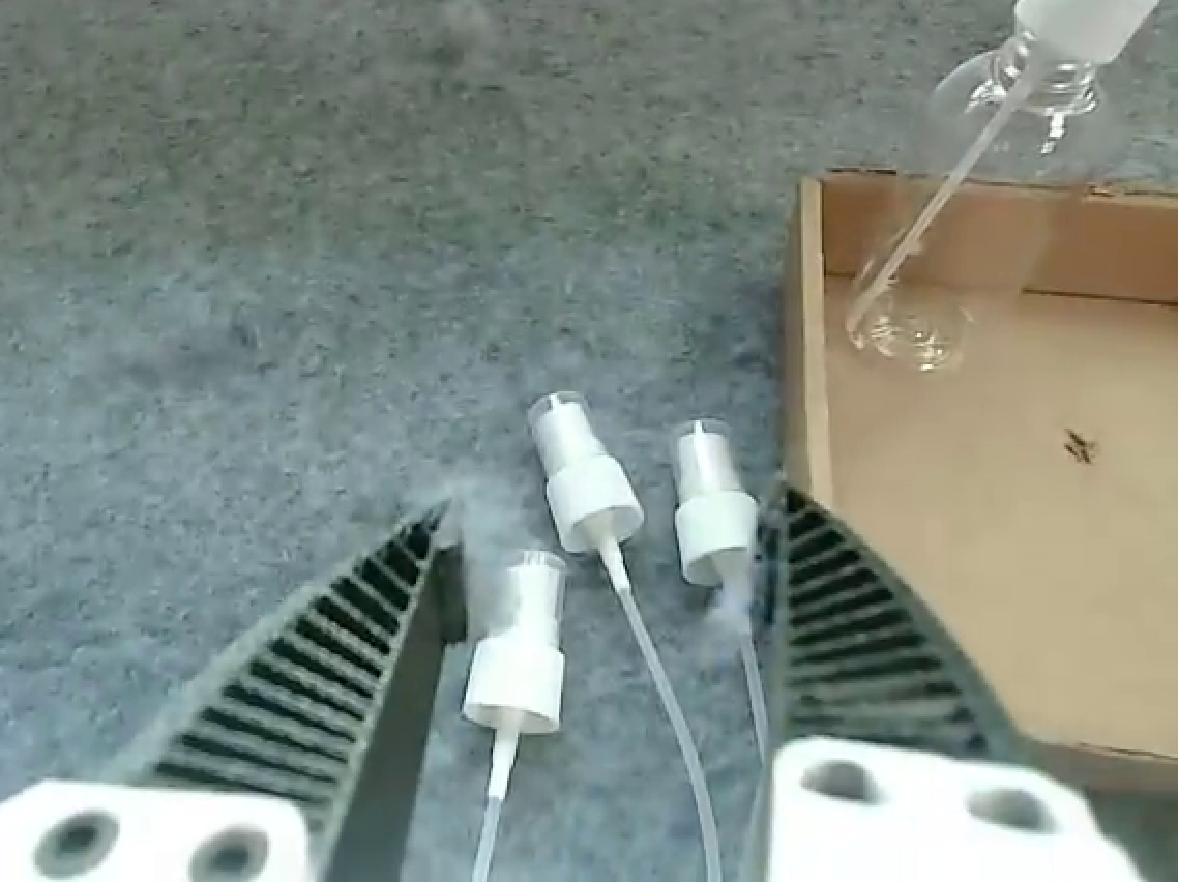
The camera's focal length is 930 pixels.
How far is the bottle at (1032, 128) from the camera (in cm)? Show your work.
True span: about 4.2 cm
Edge pixels: (951, 72), (1099, 175)
Span in the image = sqrt((1099 - 951)^2 + (175 - 72)^2) = 180 px
Depth = focal length * true span / span in the image = 930 * 4.2 / 180 = 21.7 cm
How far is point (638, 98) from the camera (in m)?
0.355
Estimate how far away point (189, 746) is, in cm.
8.6
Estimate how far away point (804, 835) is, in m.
0.070
